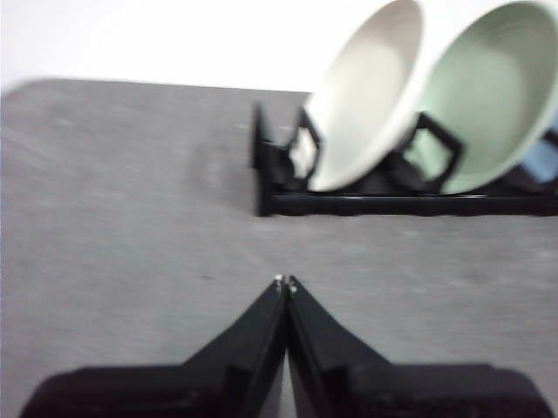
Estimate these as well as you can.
gripper-frame vertical shift to the green plate @ (493, 104):
2.8 cm up
fingertips to the green plate @ (493, 104) along approach axis:
31.7 cm
the green plate @ (493, 104) side relative to gripper (left/right):
Right
